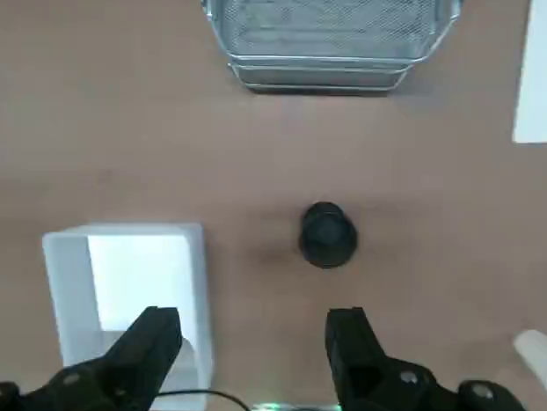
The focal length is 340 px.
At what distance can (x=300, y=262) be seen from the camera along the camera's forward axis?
0.620m

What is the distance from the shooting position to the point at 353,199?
590 millimetres

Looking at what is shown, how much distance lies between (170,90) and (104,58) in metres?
0.123

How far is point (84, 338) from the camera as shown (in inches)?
24.78

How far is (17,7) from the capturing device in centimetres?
57.0

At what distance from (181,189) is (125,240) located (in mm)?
149

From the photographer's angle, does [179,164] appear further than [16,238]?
No

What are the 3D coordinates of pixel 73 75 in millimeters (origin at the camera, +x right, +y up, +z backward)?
(-344, 224, -585)

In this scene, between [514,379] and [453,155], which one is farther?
[514,379]

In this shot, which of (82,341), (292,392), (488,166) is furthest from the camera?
(292,392)

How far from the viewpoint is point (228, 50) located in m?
0.393

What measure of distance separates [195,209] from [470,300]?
0.527 m

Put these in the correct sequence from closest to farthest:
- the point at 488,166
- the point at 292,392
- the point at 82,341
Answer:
the point at 488,166, the point at 82,341, the point at 292,392

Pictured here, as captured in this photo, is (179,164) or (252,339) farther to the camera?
(252,339)

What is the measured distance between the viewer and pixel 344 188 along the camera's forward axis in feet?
1.928

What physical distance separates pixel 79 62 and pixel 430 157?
0.616m

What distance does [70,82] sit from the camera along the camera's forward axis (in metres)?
0.587

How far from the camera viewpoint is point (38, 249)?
653mm

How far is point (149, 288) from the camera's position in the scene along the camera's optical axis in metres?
0.651

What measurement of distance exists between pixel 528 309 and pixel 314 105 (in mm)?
534

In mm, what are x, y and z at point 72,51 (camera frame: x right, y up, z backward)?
(-341, 261, -577)

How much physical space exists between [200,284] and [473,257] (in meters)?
0.482

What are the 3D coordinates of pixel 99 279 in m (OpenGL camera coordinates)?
(-0.335, -0.142, -0.654)
